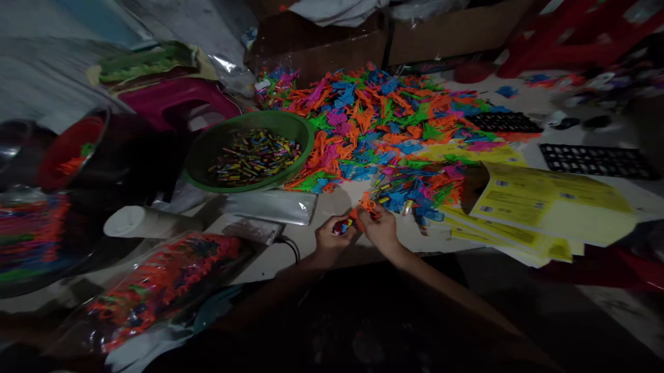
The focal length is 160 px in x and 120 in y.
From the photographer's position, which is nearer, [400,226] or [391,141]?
[400,226]

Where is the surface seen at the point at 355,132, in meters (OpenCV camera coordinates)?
(0.089, -0.211, 0.482)

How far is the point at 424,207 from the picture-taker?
39.3 centimetres

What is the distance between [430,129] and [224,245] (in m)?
0.673

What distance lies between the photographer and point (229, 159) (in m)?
0.494

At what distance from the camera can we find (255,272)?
39.2 cm

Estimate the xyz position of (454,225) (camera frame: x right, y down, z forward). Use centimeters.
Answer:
(30.3, 11.9, 38.5)

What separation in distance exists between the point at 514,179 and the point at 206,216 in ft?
2.553

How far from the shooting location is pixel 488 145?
1.546 ft

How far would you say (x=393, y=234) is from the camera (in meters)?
0.273

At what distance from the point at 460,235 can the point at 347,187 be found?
297mm

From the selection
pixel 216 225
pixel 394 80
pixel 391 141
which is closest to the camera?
pixel 216 225

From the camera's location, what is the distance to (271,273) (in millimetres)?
386

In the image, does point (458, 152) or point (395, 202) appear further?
point (458, 152)

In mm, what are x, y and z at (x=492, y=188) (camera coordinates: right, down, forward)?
(369, 5, 360)

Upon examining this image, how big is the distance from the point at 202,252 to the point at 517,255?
651 mm

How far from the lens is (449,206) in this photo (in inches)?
15.87

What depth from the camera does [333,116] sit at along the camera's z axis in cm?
48.1

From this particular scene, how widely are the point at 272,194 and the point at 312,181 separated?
0.419 ft

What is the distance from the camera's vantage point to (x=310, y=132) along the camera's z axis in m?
0.411

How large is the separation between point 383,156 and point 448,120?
257 mm

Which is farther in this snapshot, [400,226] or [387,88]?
[387,88]

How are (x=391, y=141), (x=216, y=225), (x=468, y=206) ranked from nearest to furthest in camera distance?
1. (x=468, y=206)
2. (x=216, y=225)
3. (x=391, y=141)
